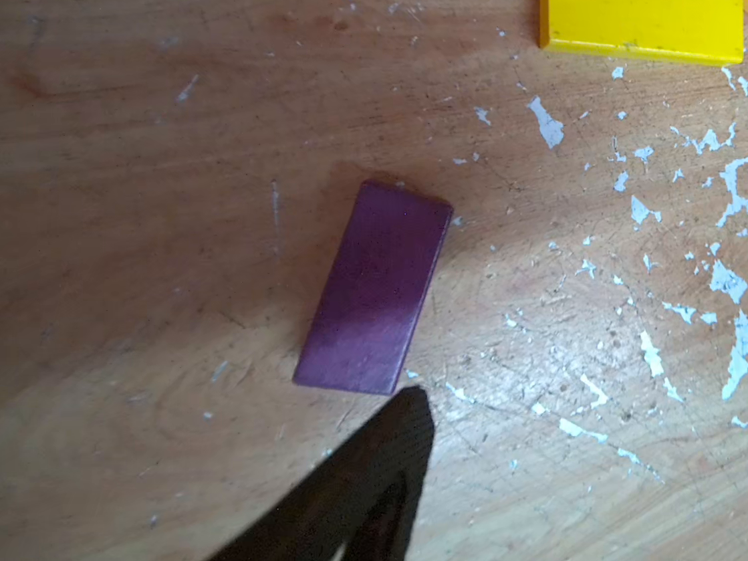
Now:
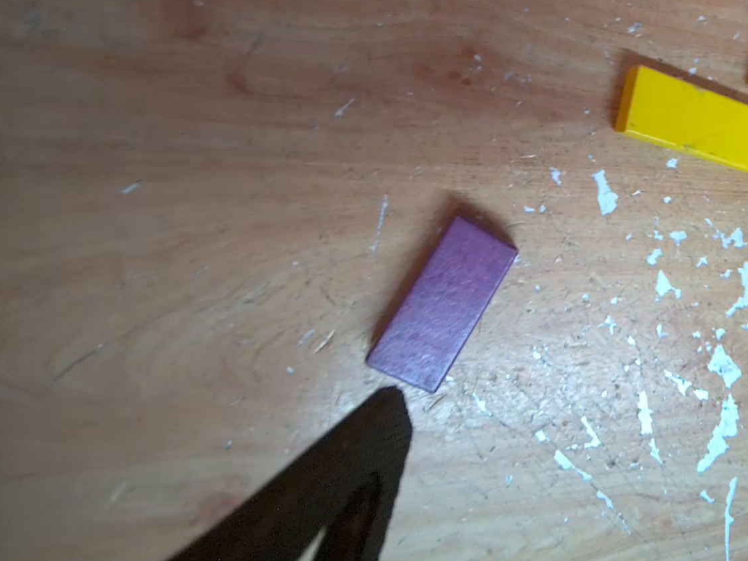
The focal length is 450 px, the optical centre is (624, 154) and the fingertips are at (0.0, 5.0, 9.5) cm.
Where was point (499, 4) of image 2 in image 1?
out of view
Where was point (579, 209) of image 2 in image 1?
[520, 148]
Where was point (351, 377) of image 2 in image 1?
[289, 403]
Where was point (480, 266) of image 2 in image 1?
[411, 239]
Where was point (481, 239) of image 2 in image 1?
[406, 208]
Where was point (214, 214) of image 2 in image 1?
[47, 256]
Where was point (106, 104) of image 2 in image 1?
out of view
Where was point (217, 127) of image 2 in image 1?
[17, 147]
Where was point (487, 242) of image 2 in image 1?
[415, 210]
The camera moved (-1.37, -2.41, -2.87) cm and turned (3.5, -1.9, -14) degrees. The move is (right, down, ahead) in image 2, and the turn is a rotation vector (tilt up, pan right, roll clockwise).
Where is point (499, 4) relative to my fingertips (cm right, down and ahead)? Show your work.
In image 1: out of view, so can't triangulate
Depth ≈ 19.0 cm
Right of the camera ≈ -5.3 cm
Down from the camera ≈ -5.9 cm
Offset = (right, down, depth) - fingertips = (-5.3, -5.9, 19.0) - (0.0, 5.0, 9.5) = (-5.3, -10.9, 9.5) cm
Between the fingers? no
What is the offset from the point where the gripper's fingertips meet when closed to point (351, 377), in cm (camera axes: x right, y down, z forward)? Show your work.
In image 1: (289, 403)
Lens distortion: small
Corrected for the turn = (289, 403) rotated by (-3.5, 1.9, 14) degrees = (249, 344)
Parallax in x = 249 - 351 = -102 px
Pixels from centre = 249 - 624 = -375 px
Depth = (focal length · move right - pixels from centre · move ahead) / parallax = (450 · (-1.37) - (-375) · (-2.87)) / (-102) = (-616.5 - 1076.25) / (-102) = -1692.75 / (-102) = 16.6 cm
Right of the camera ≈ -10.1 cm
Down from the camera ≈ 7.8 cm
Offset = (right, down, depth) - fingertips = (-10.1, 7.8, 16.6) - (0.0, 5.0, 9.5) = (-10.1, 2.8, 7.1) cm
Between the fingers? no
